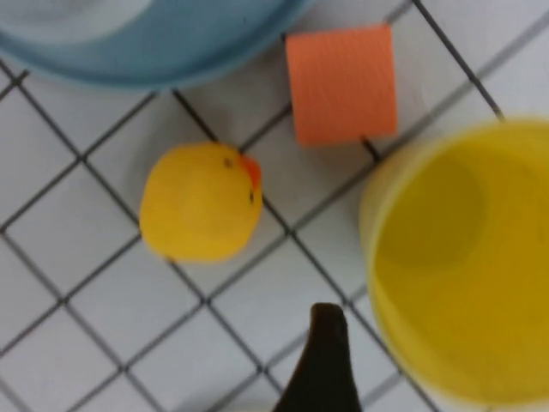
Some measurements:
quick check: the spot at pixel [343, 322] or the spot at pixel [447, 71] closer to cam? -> spot at pixel [343, 322]
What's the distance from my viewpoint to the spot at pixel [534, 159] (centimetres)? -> 20.6
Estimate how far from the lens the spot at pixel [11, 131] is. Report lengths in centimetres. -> 22.0
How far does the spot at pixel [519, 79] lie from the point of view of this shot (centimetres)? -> 21.3
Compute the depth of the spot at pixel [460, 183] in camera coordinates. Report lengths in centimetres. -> 21.8
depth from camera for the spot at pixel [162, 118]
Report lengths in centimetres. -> 21.8
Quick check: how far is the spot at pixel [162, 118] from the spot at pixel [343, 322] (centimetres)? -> 14.3
